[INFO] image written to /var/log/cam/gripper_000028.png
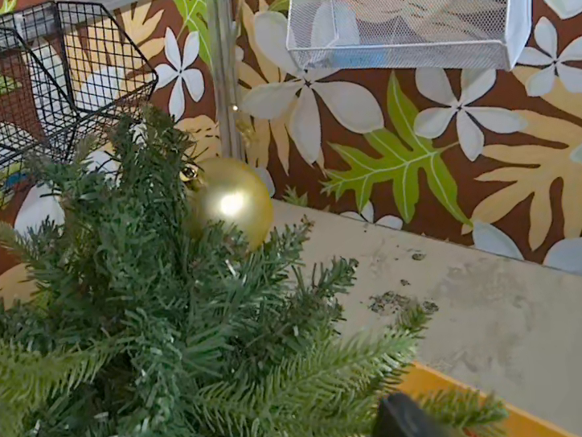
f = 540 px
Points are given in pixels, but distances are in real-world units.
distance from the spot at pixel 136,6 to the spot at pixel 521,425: 62.8 cm
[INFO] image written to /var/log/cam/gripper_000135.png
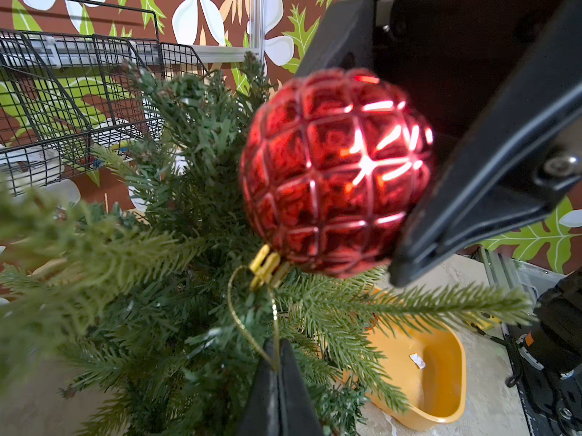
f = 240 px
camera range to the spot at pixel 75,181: 38.8 cm
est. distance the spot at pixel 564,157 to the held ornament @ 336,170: 7.8 cm
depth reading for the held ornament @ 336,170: 5.1 cm
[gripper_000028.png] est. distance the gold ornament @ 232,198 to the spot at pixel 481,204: 66.1 cm
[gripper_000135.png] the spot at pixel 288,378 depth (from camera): 7.3 cm
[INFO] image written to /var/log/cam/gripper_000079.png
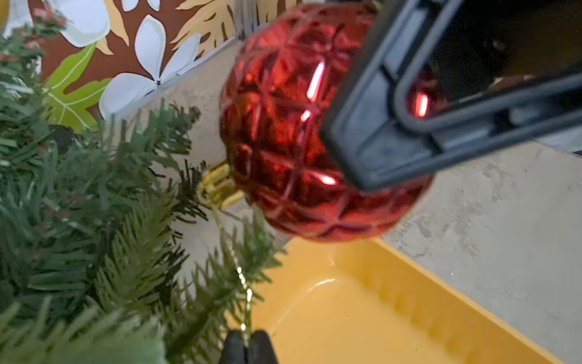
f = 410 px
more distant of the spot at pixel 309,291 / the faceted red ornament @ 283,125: the spot at pixel 309,291
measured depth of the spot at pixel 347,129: 7.8 cm
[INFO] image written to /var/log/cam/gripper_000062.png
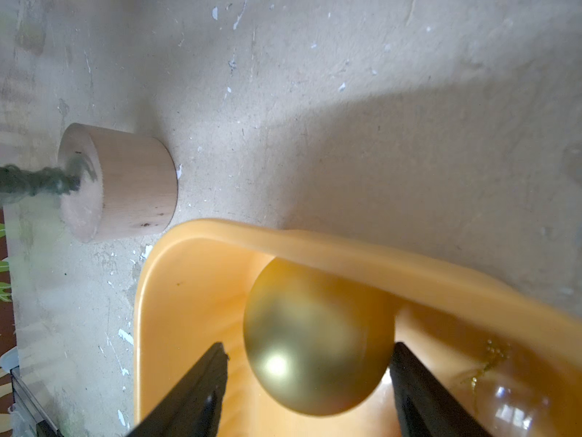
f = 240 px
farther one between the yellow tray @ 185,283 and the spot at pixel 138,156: the spot at pixel 138,156
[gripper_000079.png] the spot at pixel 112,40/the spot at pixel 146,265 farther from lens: the spot at pixel 112,40
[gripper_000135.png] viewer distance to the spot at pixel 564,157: 7.8 cm
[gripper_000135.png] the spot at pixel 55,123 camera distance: 33.5 cm
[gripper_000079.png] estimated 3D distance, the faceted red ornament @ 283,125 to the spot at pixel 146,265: 8.0 cm
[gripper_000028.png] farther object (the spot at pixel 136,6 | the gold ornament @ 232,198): the spot at pixel 136,6
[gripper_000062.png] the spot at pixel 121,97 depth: 23.5 cm
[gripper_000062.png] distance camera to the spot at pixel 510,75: 8.3 cm
